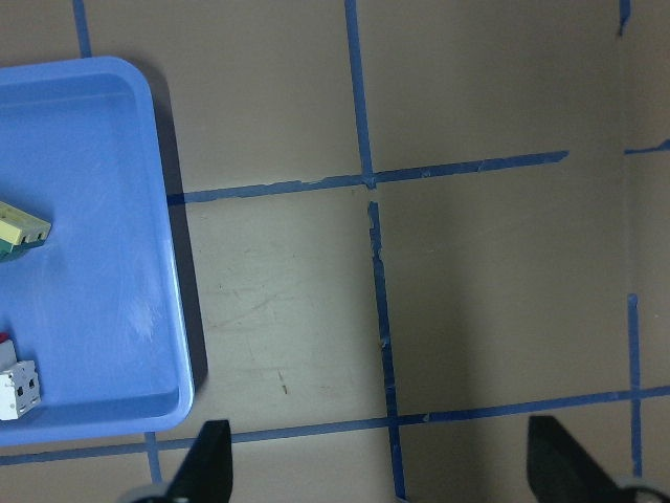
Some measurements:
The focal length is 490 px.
How far is the blue tray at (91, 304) displaced sideways from the gripper fingers?
(A) right 247mm (B) left 247mm
=> B
How far forward must the end effector still travel before its fingertips draw even with the blue tray?
(A) 631mm (B) 295mm
=> B
